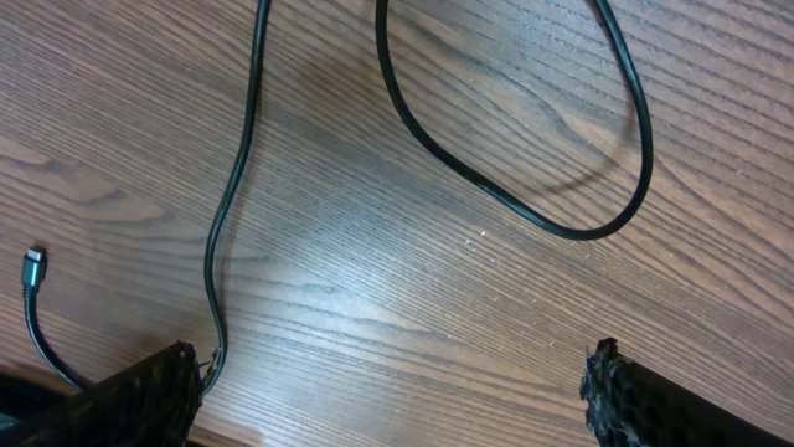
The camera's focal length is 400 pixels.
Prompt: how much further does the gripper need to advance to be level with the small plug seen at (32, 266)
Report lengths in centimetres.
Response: 15.1 cm

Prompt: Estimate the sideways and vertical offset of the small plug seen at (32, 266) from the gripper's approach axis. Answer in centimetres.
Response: left by 24.0 cm / down by 6.7 cm

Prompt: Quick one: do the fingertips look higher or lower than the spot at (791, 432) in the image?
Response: higher

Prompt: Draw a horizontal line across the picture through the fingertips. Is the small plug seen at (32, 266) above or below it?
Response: above

